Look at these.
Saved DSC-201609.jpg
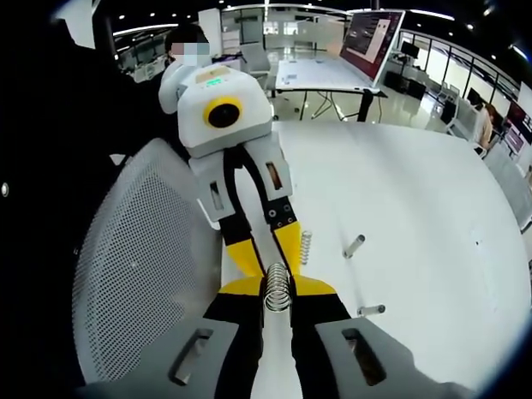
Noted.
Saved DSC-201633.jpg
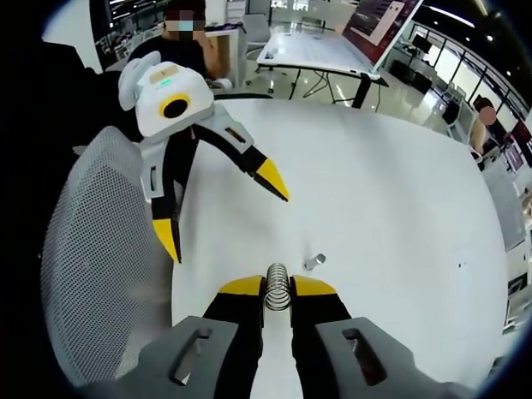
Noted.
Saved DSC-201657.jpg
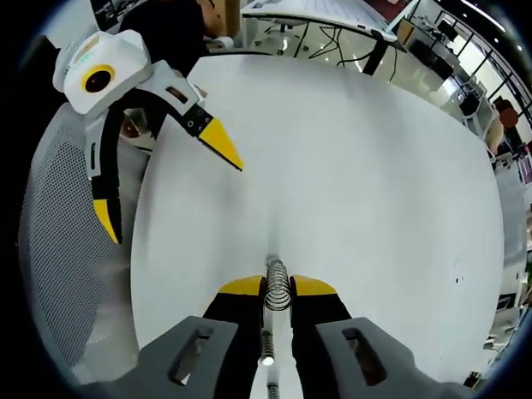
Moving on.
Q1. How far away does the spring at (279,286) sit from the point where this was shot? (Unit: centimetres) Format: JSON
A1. {"result_cm": 11}

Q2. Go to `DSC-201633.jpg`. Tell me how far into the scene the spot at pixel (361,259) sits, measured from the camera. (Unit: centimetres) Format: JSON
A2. {"result_cm": 24}

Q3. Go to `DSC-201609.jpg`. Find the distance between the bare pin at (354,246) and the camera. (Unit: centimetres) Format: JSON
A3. {"result_cm": 22}

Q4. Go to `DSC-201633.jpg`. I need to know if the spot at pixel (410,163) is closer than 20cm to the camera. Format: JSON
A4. {"result": false}

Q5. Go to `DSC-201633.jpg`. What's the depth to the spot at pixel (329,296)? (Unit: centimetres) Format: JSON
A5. {"result_cm": 8}

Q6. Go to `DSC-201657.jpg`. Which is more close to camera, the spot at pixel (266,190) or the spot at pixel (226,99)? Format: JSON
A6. {"result": "spot at pixel (266,190)"}

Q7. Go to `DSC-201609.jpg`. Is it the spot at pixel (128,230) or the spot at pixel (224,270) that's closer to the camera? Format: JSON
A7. {"result": "spot at pixel (128,230)"}

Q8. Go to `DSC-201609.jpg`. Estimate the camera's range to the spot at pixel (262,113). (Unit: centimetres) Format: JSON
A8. {"result_cm": 13}

